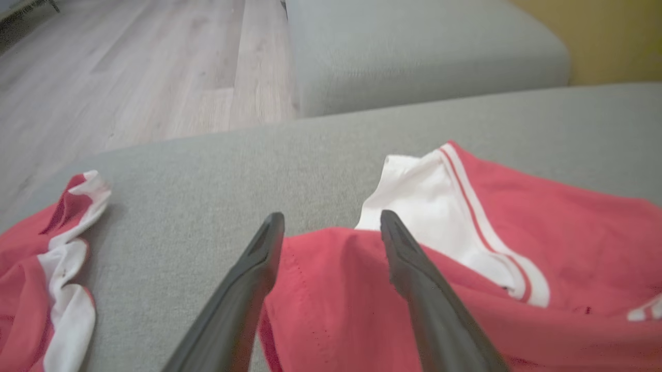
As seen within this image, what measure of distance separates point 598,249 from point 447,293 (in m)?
0.187

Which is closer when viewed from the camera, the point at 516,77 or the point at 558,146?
the point at 558,146

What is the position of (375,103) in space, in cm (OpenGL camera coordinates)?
(8.4, 17.7, -47.4)

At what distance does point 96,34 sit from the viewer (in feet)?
4.794

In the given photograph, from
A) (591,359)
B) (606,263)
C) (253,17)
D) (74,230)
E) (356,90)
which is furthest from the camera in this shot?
(253,17)

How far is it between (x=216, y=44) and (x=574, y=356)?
1636 mm

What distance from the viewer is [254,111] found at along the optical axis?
0.943 m

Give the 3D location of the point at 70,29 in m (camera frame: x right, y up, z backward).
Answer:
(-1.743, 1.129, -1.564)

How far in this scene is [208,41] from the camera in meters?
1.319

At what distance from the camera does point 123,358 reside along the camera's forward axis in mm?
157

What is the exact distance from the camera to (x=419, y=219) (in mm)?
187

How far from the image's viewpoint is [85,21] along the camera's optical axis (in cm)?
163.6

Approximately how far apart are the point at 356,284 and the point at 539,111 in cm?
33.4

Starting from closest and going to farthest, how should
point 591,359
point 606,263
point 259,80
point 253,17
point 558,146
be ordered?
1. point 591,359
2. point 606,263
3. point 558,146
4. point 259,80
5. point 253,17

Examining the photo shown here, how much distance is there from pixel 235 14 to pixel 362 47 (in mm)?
1532

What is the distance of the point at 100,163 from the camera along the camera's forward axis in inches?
11.06

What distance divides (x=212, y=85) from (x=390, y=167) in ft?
3.631

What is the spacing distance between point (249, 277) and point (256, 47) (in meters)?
1.453

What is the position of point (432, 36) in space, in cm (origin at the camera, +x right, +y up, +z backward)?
(19.5, 30.9, -47.8)

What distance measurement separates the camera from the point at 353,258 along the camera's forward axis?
0.379ft

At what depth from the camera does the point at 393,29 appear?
0.489 metres

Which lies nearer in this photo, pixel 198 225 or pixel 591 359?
pixel 591 359

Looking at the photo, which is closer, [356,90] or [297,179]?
[297,179]
